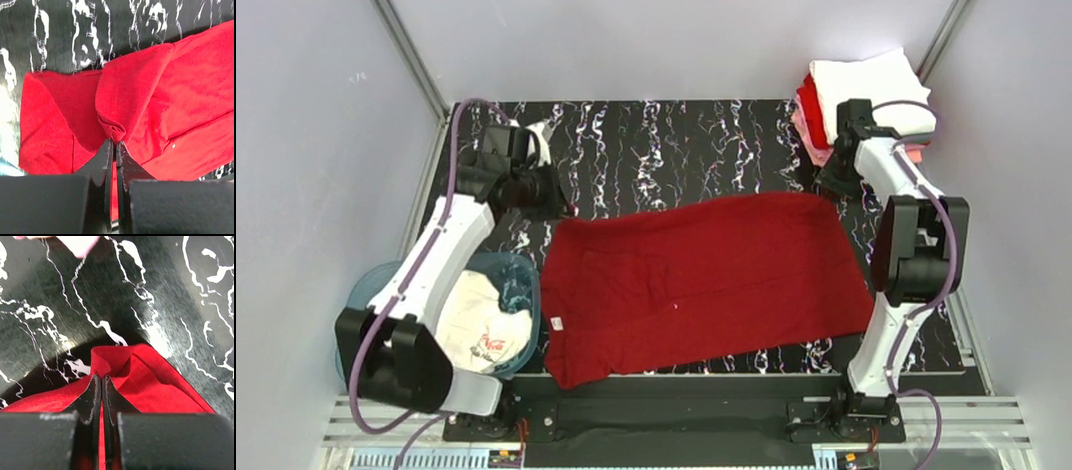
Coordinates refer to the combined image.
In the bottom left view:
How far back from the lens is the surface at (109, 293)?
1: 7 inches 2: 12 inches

1

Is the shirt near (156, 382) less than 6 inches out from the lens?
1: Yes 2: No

2

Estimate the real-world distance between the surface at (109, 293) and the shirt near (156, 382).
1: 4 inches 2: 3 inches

1

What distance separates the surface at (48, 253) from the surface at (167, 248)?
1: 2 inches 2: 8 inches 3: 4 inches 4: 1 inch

3

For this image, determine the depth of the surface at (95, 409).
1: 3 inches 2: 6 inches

1

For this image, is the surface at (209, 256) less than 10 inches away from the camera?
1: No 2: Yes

2

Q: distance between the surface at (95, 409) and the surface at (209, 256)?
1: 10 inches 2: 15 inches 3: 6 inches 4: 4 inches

3

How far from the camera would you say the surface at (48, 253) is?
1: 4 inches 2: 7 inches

2

